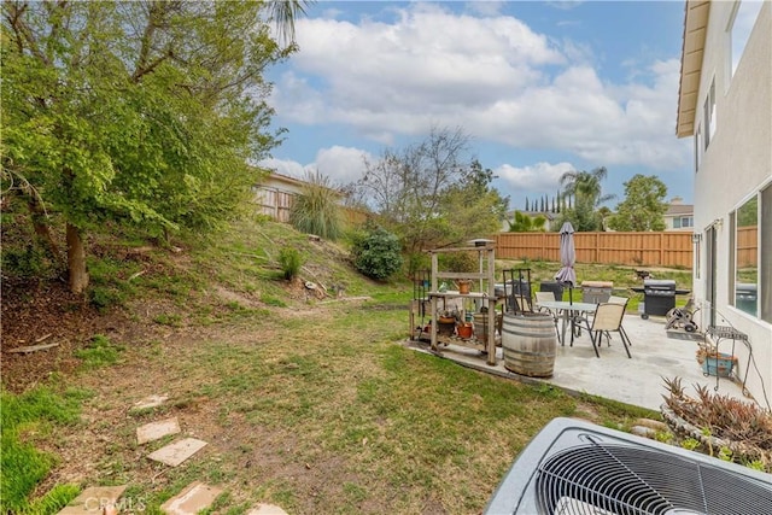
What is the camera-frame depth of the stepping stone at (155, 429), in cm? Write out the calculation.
Opposite edges: (136, 437), (179, 423)
True span parallel to the image plane: about 35.9 cm
Apparent span = sqrt((179 - 136)^2 + (437 - 423)^2) = 45 px
Focal length: about 360 px
Depth = focal length * true span / apparent span = 360 * 35.9 / 45 = 287.2 cm
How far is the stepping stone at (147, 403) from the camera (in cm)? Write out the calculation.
Opposite edges: (133, 405), (167, 398)
True span parallel to the image plane: about 32.9 cm
Apparent span = sqrt((167 - 133)^2 + (405 - 398)^2) = 35 px
Depth = focal length * true span / apparent span = 360 * 32.9 / 35 = 338.4 cm
